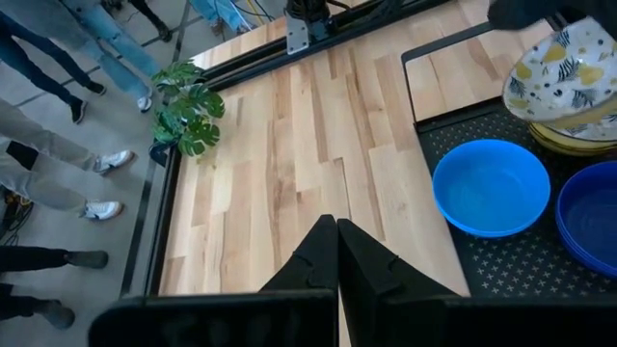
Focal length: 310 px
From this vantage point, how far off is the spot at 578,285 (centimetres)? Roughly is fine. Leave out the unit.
33

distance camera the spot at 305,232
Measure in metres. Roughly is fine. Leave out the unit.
0.49

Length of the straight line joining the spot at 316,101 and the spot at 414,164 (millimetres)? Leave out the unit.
236

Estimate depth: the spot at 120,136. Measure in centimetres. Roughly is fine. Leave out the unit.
241

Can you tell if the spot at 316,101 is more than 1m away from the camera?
No.

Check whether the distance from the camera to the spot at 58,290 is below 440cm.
Yes.

